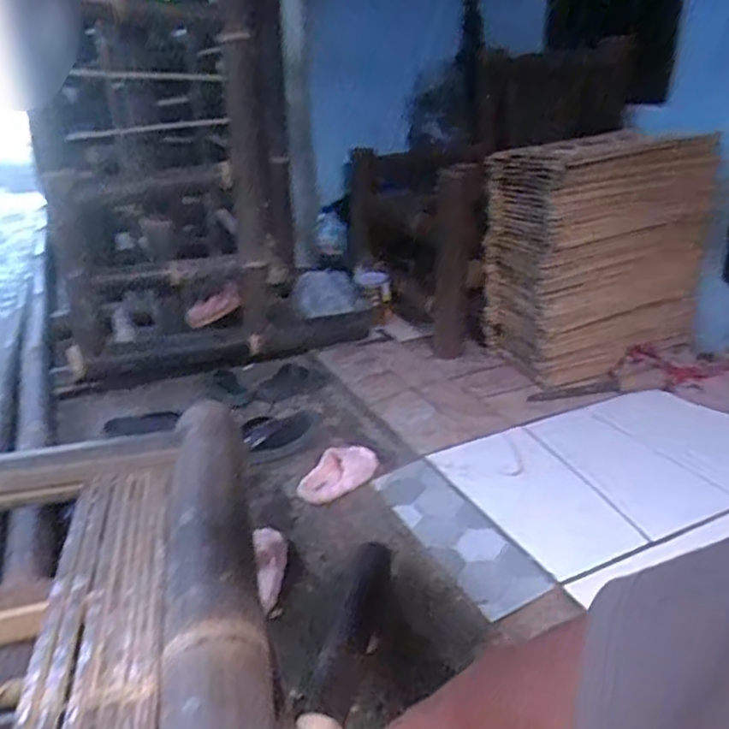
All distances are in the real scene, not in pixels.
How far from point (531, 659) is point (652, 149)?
3.909 ft

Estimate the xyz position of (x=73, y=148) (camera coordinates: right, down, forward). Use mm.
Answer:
(-637, -473, 1412)

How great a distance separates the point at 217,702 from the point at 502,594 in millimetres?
592

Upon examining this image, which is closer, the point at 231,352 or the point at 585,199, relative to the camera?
the point at 585,199

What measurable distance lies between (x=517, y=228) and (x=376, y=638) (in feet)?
2.743

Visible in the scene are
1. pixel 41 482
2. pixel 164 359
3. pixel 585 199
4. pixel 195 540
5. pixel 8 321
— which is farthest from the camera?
pixel 8 321

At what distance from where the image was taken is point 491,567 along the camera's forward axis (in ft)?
3.236

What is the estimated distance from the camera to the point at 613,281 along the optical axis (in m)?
1.432

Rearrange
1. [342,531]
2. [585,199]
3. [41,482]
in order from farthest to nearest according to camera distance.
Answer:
[585,199]
[342,531]
[41,482]

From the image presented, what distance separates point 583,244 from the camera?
4.426 ft

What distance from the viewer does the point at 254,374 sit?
1.620 m

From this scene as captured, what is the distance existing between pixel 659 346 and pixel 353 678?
1.057 m

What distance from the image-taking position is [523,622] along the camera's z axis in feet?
2.983

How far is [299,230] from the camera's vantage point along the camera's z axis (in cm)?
180.4

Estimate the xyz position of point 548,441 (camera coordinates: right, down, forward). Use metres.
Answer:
(0.363, 0.151, 1.270)

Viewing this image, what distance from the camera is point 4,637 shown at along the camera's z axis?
0.559 meters

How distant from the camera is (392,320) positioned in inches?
68.43

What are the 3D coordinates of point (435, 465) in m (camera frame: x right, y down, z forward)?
(0.135, 0.192, 1.220)

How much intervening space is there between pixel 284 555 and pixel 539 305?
77.3 centimetres

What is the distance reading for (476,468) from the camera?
1.199 m

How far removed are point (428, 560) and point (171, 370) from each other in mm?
848

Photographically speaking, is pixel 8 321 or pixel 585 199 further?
pixel 8 321

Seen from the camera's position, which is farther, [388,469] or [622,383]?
[622,383]
